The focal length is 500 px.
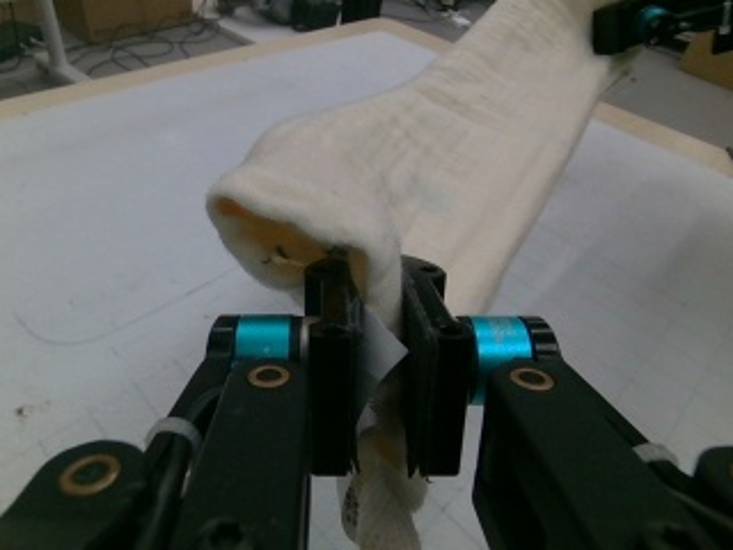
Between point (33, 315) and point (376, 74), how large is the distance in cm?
37.8

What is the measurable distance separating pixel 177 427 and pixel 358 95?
0.42m

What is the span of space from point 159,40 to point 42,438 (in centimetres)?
240.7

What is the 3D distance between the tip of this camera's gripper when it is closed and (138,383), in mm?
136

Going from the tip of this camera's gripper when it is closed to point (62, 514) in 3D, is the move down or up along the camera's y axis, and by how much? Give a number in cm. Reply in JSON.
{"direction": "down", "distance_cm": 1.8}

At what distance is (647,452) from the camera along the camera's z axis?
0.215 ft

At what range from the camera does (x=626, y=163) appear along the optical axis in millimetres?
417

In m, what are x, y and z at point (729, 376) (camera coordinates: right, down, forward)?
(0.178, 0.050, 0.262)

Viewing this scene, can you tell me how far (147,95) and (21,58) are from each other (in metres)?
1.97

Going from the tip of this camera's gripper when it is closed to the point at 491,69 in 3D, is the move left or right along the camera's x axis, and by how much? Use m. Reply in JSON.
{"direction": "right", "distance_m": 0.054}

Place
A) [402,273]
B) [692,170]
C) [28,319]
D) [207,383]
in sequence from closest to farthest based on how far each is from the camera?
[207,383] < [402,273] < [28,319] < [692,170]

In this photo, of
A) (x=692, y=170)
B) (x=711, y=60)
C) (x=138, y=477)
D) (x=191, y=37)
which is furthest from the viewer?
(x=711, y=60)

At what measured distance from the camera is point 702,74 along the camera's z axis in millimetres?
2624

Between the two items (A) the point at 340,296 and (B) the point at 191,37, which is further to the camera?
(B) the point at 191,37

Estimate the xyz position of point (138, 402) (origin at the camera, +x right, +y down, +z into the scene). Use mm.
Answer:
(-94, 52, 196)

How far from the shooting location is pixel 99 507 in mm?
50

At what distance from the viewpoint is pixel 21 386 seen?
0.630ft

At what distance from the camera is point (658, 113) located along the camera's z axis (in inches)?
90.32

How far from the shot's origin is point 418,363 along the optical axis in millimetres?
86

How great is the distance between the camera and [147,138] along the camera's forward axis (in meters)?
0.34

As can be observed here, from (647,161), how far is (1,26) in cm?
245.2

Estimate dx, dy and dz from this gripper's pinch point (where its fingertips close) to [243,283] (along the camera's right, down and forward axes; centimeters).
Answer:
(-6.3, -0.3, 14.1)

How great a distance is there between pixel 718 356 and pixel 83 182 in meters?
0.37

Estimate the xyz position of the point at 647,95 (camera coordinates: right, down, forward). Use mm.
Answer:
(1303, -842, 2438)

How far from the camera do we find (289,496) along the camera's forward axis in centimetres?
5.2

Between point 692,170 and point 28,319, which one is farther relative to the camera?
point 692,170
